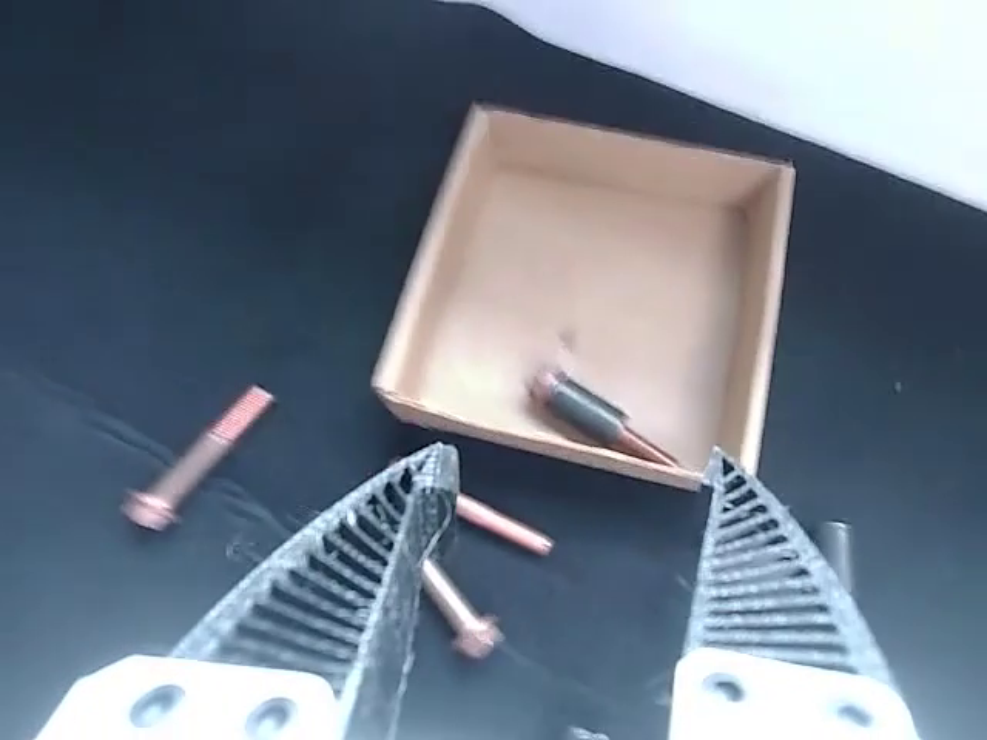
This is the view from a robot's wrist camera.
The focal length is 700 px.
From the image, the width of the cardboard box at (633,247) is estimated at 16.0 centimeters.
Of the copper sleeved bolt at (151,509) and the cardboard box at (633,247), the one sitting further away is the cardboard box.
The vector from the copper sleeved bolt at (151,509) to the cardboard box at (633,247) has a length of 26.5 centimeters.
